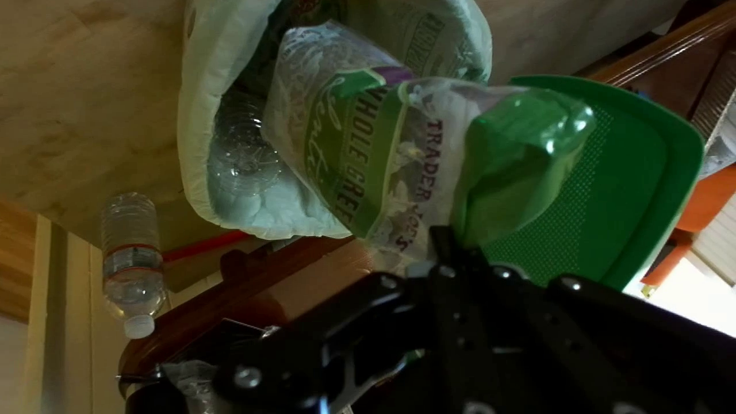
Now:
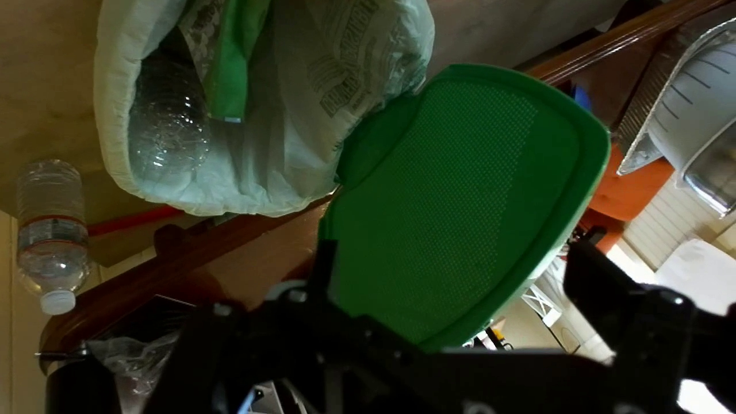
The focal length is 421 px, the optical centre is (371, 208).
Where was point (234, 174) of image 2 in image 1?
[301, 198]
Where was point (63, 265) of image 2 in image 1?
[143, 291]
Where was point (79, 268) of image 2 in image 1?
[157, 294]
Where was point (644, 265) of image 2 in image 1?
[717, 278]
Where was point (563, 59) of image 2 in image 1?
[622, 65]
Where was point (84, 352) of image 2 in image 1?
[158, 375]
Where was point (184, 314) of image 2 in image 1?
[249, 337]
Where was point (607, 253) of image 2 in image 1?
[675, 267]
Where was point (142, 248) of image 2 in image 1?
[207, 274]
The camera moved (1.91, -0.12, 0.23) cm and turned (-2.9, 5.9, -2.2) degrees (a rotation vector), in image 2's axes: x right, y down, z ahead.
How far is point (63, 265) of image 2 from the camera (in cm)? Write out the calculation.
In image 1: (143, 291)
Lens distortion: small
Corrected for the turn = (143, 291) rotated by (2.9, -5.9, 2.2) degrees = (83, 264)
Disparity in x = 83 - 63 = 20 px
Pixels from centre = 83 - 371 = -288 px
Depth = (focal length · move right - pixels from centre · move ahead) / disparity = (421 · 1.91 - (-288) · 0.23) / 20 = (804.11 - (-66.24)) / 20 = 870.35 / 20 = 43.5 cm
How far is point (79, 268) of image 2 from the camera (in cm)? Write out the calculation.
In image 1: (157, 294)
Lens distortion: small
Corrected for the turn = (157, 294) rotated by (2.9, -5.9, 2.2) degrees = (98, 267)
Disparity in x = 98 - 79 = 19 px
Pixels from centre = 98 - 371 = -273 px
Depth = (focal length · move right - pixels from centre · move ahead) / disparity = (421 · 1.91 - (-273) · 0.23) / 19 = (804.11 - (-62.79)) / 19 = 866.9 / 19 = 45.6 cm
